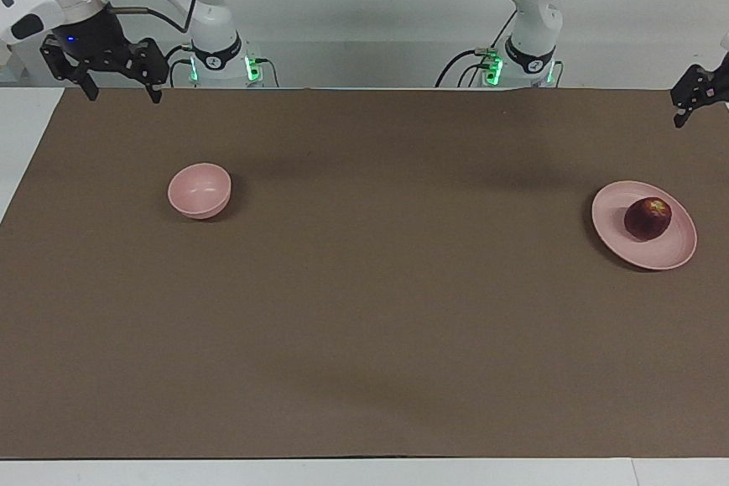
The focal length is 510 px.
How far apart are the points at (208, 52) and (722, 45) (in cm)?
106.5
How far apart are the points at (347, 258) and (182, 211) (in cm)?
34.0
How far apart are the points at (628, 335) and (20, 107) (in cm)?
135.9
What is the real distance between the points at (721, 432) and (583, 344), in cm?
23.0
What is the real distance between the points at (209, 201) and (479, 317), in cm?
56.9
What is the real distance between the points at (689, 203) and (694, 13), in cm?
113.8
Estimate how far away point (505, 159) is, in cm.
111.8
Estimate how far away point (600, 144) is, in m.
1.14
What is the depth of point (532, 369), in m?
0.86
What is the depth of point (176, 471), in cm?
76.6
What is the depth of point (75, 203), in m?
1.04
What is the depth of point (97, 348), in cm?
86.6
